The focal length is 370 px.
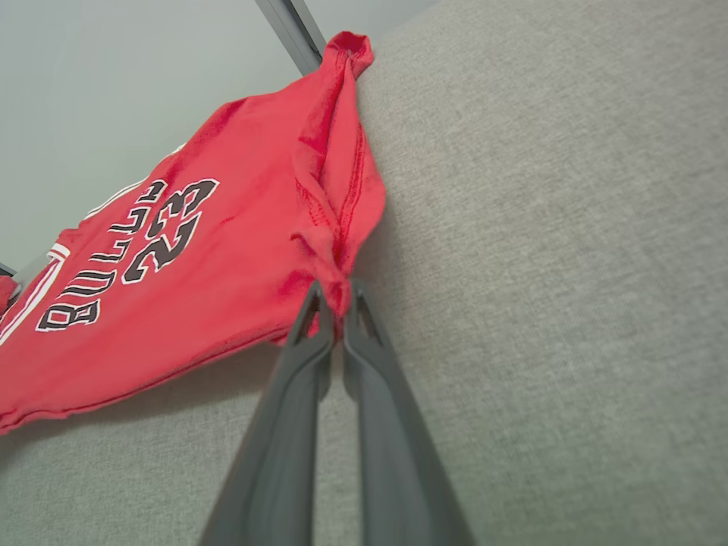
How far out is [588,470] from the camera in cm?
10.0

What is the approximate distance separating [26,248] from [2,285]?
0.662m

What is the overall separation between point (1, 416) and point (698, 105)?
37.9cm

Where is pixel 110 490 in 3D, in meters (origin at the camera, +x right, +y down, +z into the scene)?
(-0.124, 0.107, 0.171)

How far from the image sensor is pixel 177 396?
0.594 feet

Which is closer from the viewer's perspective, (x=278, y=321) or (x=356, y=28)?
(x=278, y=321)

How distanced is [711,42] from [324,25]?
568mm

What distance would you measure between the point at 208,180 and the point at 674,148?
27.7 centimetres

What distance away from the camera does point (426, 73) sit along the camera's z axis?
24.4cm

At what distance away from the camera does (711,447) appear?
92 mm

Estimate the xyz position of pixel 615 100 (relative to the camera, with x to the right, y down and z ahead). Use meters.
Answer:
(0.107, -0.073, 0.159)

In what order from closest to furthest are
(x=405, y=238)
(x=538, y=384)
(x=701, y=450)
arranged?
(x=701, y=450) < (x=538, y=384) < (x=405, y=238)

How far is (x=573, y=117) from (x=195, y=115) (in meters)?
0.692

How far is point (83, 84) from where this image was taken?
0.610 meters

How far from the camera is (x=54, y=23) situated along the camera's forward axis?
1.758ft

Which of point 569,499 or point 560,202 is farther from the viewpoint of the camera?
point 560,202

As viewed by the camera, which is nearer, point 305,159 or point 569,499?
point 569,499

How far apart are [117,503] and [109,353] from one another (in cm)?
7.5

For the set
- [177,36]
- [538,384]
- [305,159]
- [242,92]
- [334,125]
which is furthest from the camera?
[242,92]

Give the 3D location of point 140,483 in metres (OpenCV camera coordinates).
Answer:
(-0.105, 0.099, 0.165)

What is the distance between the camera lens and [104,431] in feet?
0.635

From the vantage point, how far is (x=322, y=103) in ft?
0.779

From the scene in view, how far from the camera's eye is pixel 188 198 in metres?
0.281
